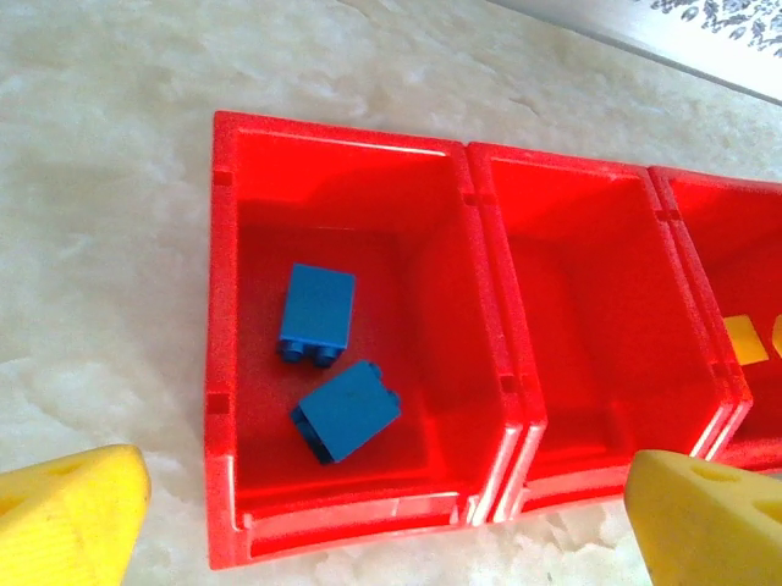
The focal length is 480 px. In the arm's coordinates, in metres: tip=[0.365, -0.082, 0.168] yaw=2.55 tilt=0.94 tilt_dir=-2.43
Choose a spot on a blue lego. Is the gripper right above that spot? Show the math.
Blue lego: pixel (346, 412)
Where the gripper would land: (290, 496)
Offset right in the picture: about 0.024 m
Offset up in the picture: about 0.036 m
Picture right, in the arm's axes = (cos(yaw), sin(yaw)) = (cos(2.55), sin(2.55)) = (-0.830, 0.558)
Picture up, in the arm's axes = (-sin(yaw), cos(yaw)) = (-0.558, -0.830)
Move = offset right * picture right + offset up * picture up = 0.024 * (-0.830, 0.558) + 0.036 * (-0.558, -0.830) = (-0.040, -0.016) m
New position = tip + move = (0.365, -0.082) + (-0.040, -0.016) = (0.325, -0.098) m
Length of the move = sqrt((-0.040)^2 + (-0.016)^2) = 0.043 m
Lined up (within 0.02 m)? 0.043 >= 0.02, so no
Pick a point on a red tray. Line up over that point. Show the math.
Red tray: pixel (375, 206)
Where the gripper would land: (290, 496)
Offset right in the picture: about 0.036 m
Offset up in the picture: about 0.152 m
Picture right, in the arm's axes = (cos(yaw), sin(yaw)) = (cos(2.55), sin(2.55)) = (-0.830, 0.558)
Picture up, in the arm's axes = (-sin(yaw), cos(yaw)) = (-0.558, -0.830)
Move = offset right * picture right + offset up * picture up = 0.036 * (-0.830, 0.558) + 0.152 * (-0.558, -0.830) = (-0.115, -0.106) m
New position = tip + move = (0.365, -0.082) + (-0.115, -0.106) = (0.250, -0.188) m
Length of the move = sqrt((-0.115)^2 + (-0.106)^2) = 0.156 m
Lined up already (within 0.02 m)? 0.156 >= 0.02, so no
